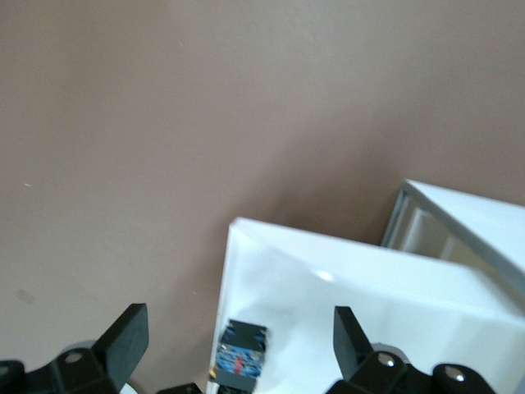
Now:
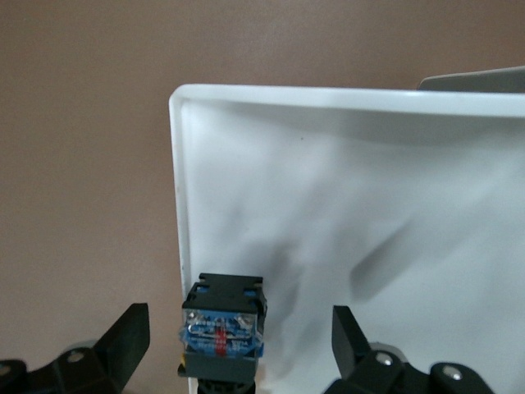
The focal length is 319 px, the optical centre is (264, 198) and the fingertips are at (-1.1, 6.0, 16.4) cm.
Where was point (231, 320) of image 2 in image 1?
[246, 353]
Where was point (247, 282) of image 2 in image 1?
[257, 330]
